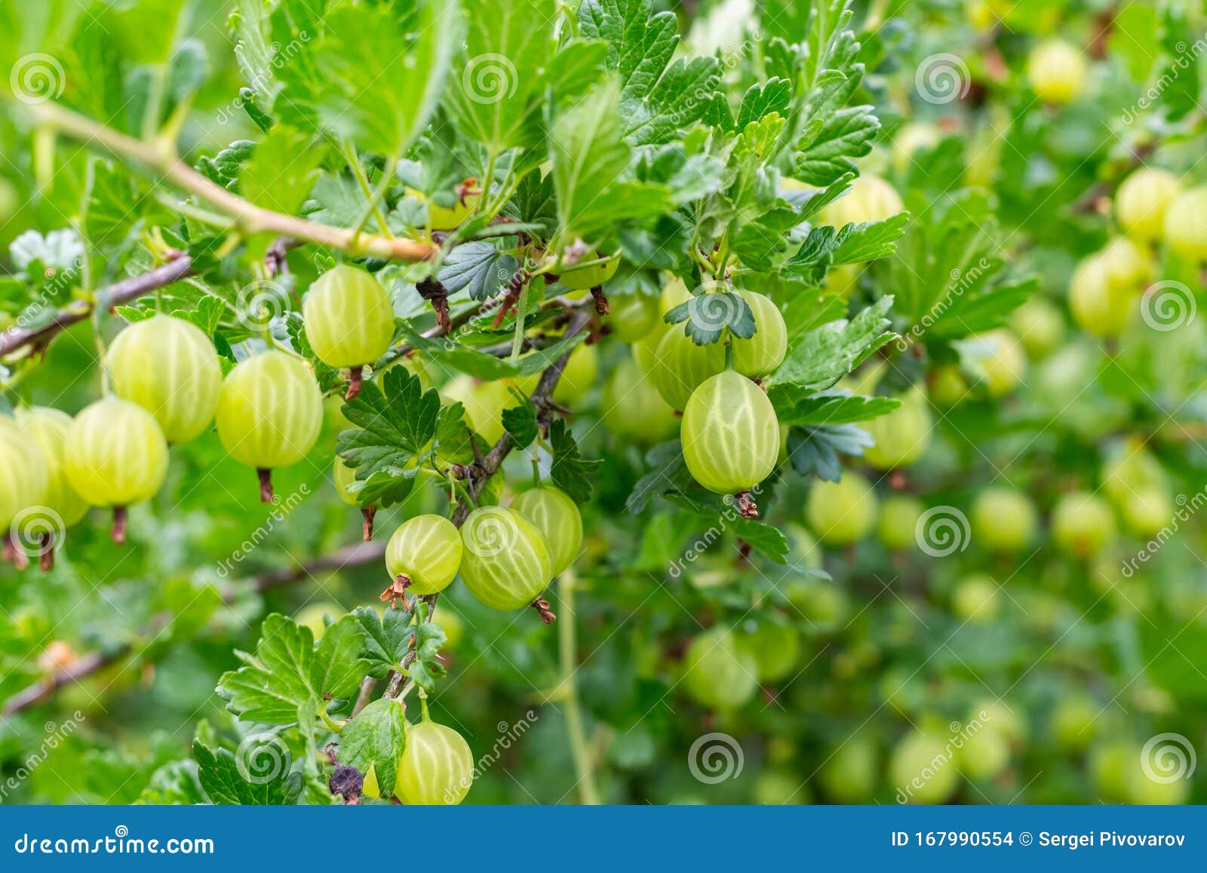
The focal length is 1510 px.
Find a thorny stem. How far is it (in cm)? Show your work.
Position in the image: (219, 193)
Endpoints: (27, 110), (428, 259)
Size in pixels = sqrt((428 - 27)**2 + (259 - 110)**2) = 428 px
True size ~ 6.9 cm
Depth = focal length * true size / size in pixels = 1510 * 6.9 / 428 = 24.3 cm
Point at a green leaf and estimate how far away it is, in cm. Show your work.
Position in the image: (597, 170)
Endpoints: (585, 96), (609, 232)
Size in pixels = sqrt((609 - 585)**2 + (232 - 96)**2) = 138 px
True size ~ 2.3 cm
Depth = focal length * true size / size in pixels = 1510 * 2.3 / 138 = 25.2 cm
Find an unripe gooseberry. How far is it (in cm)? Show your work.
Position in the image: (269, 413)
Endpoints: (261, 499), (277, 351)
Size in pixels = sqrt((277 - 261)**2 + (499 - 351)**2) = 149 px
True size ~ 2.6 cm
Depth = focal length * true size / size in pixels = 1510 * 2.6 / 149 = 26.3 cm
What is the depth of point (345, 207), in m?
0.268
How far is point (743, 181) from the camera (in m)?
0.268
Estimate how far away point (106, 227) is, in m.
0.252
